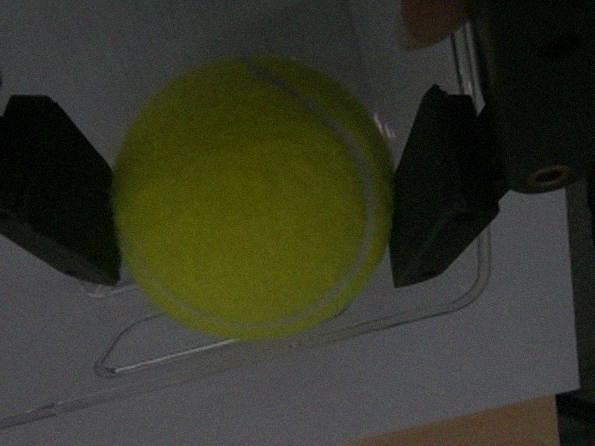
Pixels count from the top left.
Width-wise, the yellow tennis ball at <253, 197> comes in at 6.7cm.
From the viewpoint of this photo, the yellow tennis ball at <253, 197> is 8.4cm away.
